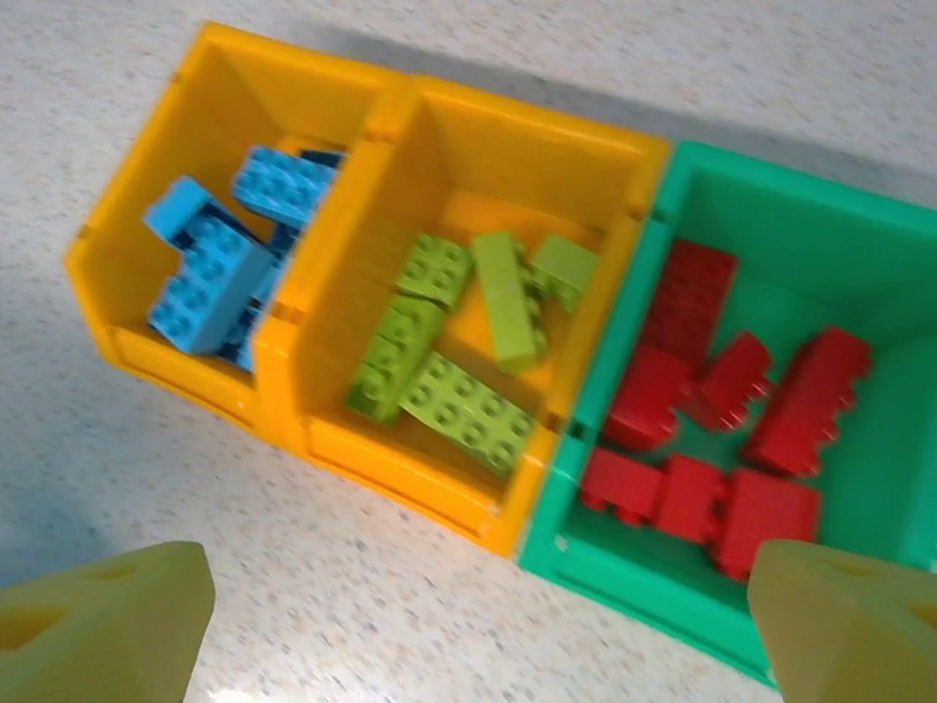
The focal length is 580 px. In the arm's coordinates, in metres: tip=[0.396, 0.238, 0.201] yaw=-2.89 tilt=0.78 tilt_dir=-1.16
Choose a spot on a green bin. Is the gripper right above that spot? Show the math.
Green bin: pixel (820, 220)
Where the gripper would land: (534, 550)
Error right in the image ≈ 0.116 m
Error up in the image ≈ 0.121 m
Image right, in the arm's axes = (cos(yaw), sin(yaw)) = (cos(-2.89), sin(-2.89)) = (-0.969, -0.249)
Image up, in the arm's axes = (-sin(yaw), cos(yaw)) = (0.249, -0.969)
Move = error right × image right + error up × image up = 0.116 × (-0.969, -0.249) + 0.121 × (0.249, -0.969) = (-0.082, -0.146) m
Target = tip + move = (0.396, 0.238) + (-0.082, -0.146) = (0.314, 0.092) m
Distance to move = √((-0.082)² + (-0.146)²) = 0.167 m
Lined up (within 0.02 m)? 0.167 ≥ 0.02, so no
